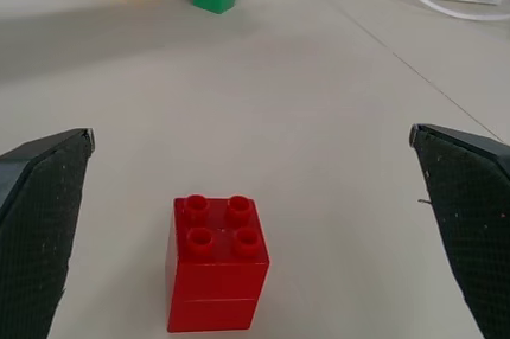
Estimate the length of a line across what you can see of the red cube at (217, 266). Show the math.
Physical size ~ 4.7 cm
Edge pixels: (217, 199), (217, 330)
Size in the image = 330 - 199 = 131 px
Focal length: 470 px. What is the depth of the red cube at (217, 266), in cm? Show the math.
Depth = focal length * physical size / size in the image = 470 * 4.7 / 131 = 16.9 cm
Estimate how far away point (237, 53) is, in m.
0.375
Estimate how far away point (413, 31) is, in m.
0.493
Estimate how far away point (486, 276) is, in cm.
7.5
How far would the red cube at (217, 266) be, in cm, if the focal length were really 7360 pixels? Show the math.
Depth = focal length * physical size / size in the image = 7360 * 4.7 / 131 = 264.1 cm
